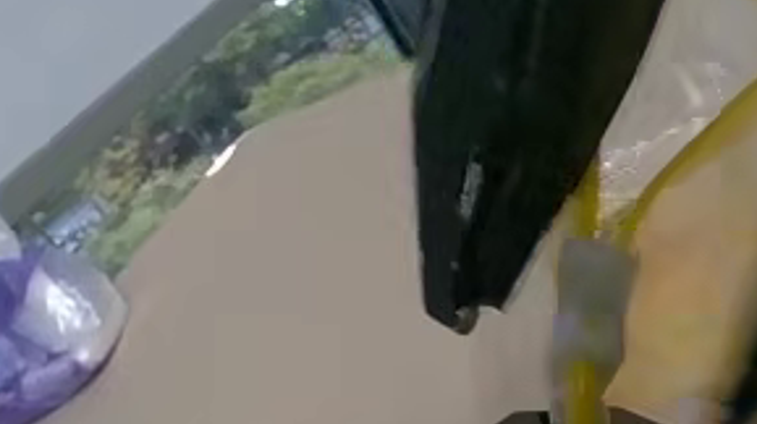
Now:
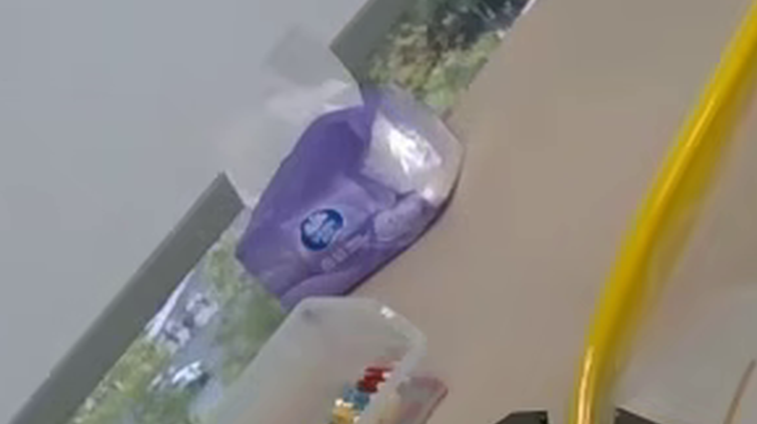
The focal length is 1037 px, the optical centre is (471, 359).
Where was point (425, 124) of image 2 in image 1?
[89, 282]
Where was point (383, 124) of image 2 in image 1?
[42, 279]
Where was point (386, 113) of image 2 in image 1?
[46, 269]
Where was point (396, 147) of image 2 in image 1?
[53, 305]
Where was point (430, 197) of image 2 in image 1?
[85, 359]
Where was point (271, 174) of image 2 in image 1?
out of view
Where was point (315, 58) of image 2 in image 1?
out of view
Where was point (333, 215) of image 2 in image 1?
out of view
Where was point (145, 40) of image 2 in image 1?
out of view
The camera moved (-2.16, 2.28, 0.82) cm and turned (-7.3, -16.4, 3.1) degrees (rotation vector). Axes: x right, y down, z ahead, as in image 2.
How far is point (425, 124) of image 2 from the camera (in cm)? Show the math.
In image 1: (89, 282)
Lens distortion: small
Corrected for the turn = (89, 282) rotated by (7.3, 16.4, -3.1) degrees = (392, 167)
Disparity in y = 167 - 124 = 43 px
Pixels from centre = 167 - 359 = -192 px
Depth = (focal length · move down - pixels from centre · move ahead) / disparity = (1037 · 2.28 - (-192) · 0.82) / 43 = (2364.36 - (-157.44)) / 43 = 2521.8 / 43 = 58.6 cm
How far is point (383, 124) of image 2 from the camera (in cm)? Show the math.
In image 1: (42, 279)
Lens distortion: small
Corrected for the turn = (42, 279) rotated by (7.3, 16.4, -3.1) degrees = (350, 168)
Disparity in y = 168 - 124 = 44 px
Pixels from centre = 168 - 359 = -191 px
Depth = (focal length · move down - pixels from centre · move ahead) / disparity = (1037 · 2.28 - (-191) · 0.82) / 44 = (2364.36 - (-156.62)) / 44 = 2520.98 / 44 = 57.3 cm
